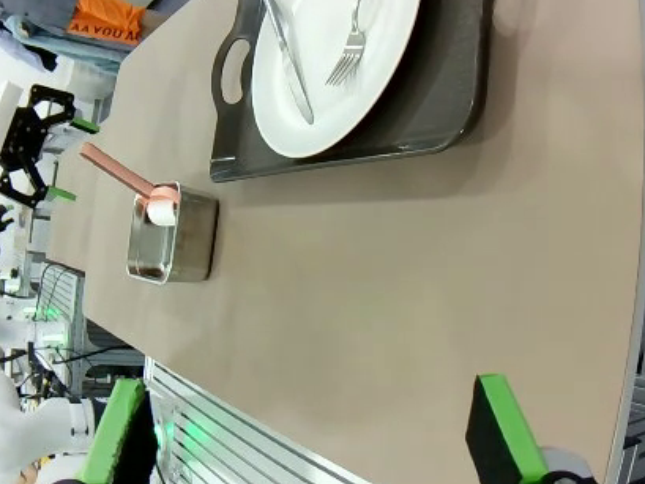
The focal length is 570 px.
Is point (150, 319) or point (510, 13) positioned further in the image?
point (150, 319)

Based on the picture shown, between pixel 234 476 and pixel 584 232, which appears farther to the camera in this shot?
pixel 234 476

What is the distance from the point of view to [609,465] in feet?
0.888

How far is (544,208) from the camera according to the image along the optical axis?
1.087 ft

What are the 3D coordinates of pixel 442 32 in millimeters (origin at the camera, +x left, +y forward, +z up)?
(-92, 415, 162)

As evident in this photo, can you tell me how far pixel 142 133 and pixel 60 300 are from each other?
180.1 cm

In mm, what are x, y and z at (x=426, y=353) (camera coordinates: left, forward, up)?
(-73, 392, -79)

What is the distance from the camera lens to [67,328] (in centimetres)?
219.8

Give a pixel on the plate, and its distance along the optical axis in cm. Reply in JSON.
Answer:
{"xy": [338, 32], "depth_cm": 51.3}

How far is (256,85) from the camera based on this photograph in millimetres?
606

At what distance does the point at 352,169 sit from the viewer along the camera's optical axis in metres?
0.489

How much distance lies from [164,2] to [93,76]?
1310 mm

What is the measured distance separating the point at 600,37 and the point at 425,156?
159mm

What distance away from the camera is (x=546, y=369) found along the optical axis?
0.313 metres

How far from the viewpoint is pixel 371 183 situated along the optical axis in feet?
1.534

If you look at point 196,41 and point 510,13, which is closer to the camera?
point 510,13

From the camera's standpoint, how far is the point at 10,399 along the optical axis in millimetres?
937

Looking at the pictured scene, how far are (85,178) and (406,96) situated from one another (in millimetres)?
2242
